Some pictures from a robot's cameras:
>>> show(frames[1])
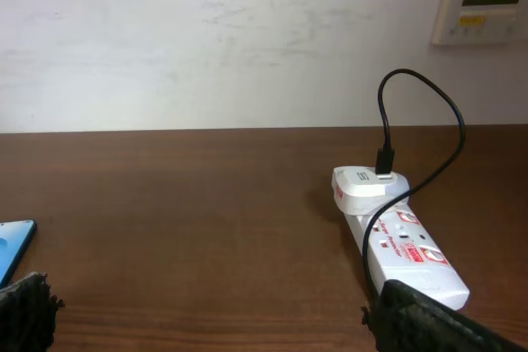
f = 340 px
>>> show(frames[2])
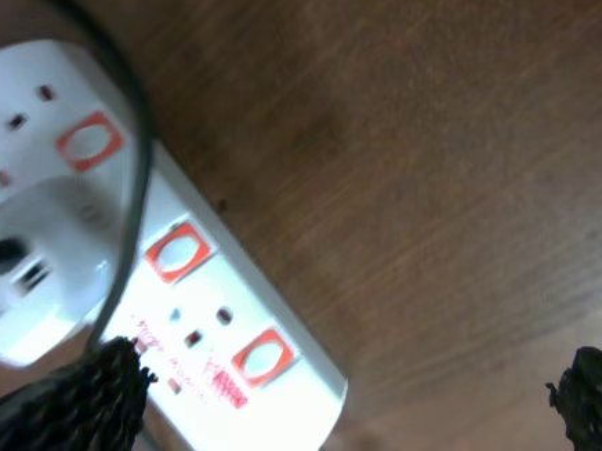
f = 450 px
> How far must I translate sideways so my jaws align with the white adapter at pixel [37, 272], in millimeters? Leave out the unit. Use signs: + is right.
-106
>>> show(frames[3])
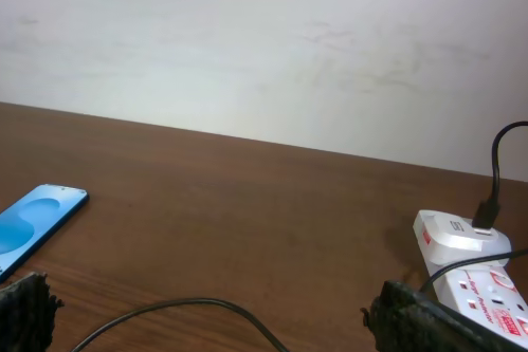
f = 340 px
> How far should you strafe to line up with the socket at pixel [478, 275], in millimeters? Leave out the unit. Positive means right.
+244
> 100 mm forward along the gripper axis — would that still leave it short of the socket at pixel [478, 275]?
Yep
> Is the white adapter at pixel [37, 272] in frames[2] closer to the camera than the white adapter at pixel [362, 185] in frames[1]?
Yep
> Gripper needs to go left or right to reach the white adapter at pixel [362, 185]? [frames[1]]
right
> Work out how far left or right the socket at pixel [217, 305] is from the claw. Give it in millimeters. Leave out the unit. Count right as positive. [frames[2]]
-56
